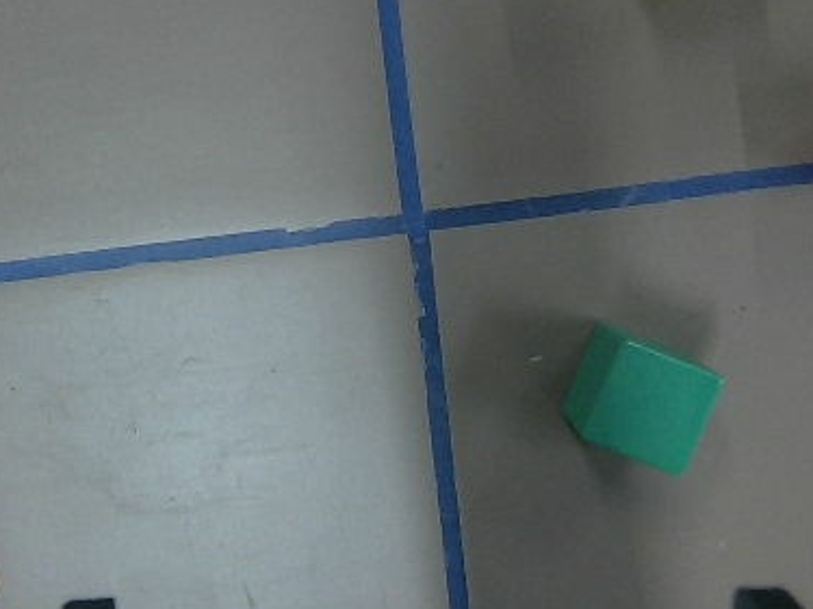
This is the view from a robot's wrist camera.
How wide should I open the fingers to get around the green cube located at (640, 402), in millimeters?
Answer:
62mm
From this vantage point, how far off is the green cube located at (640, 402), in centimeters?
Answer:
44.6cm
